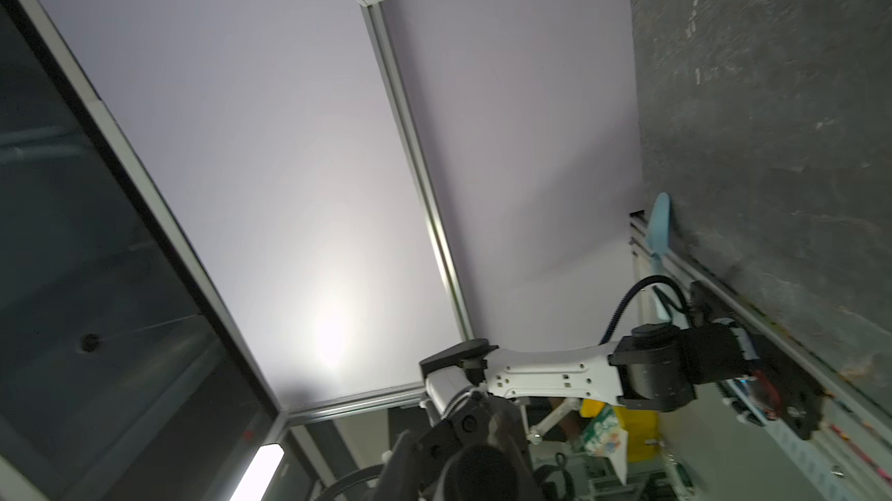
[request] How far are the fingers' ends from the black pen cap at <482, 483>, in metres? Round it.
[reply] About 0.03 m.
